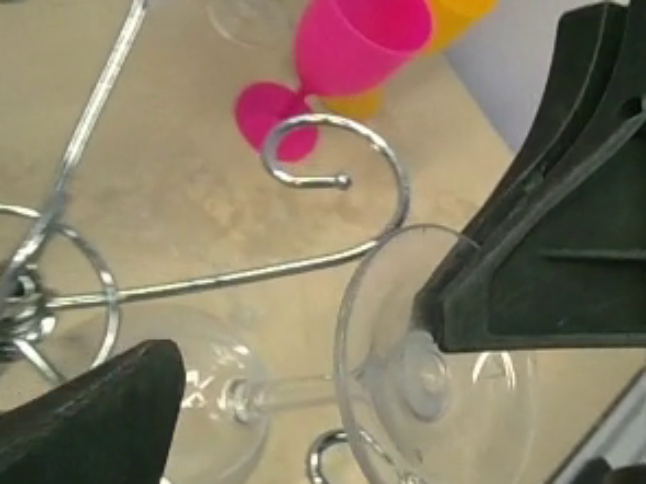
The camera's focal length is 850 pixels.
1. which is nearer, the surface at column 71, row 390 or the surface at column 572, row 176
The surface at column 71, row 390
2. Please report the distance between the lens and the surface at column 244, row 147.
~68.6 centimeters
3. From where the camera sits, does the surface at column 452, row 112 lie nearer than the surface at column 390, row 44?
Nope
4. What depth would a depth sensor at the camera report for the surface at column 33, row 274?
~21.8 centimeters
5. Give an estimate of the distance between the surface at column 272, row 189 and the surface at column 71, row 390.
~56.6 centimeters
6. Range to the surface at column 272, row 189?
~68.3 centimeters
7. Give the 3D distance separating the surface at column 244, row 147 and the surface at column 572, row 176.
~49.9 centimeters
